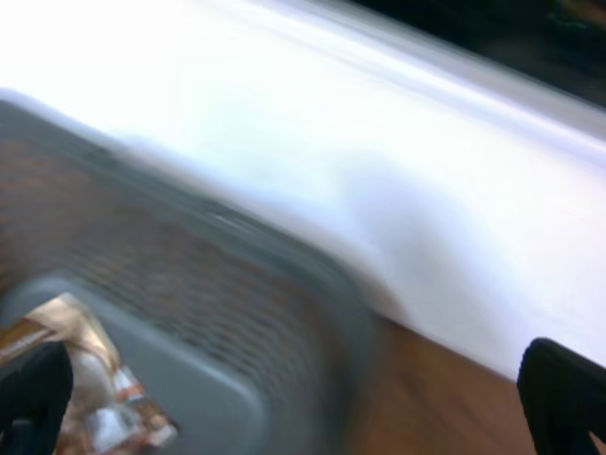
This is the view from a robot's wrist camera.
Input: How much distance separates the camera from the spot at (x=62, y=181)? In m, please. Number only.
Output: 0.393
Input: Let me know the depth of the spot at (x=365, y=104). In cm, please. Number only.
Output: 41.7
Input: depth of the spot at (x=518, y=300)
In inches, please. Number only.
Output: 20.8
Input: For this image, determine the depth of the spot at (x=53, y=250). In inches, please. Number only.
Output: 18.9
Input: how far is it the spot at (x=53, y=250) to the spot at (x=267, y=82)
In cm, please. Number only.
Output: 31.9
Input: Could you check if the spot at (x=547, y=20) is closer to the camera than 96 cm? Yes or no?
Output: Yes.
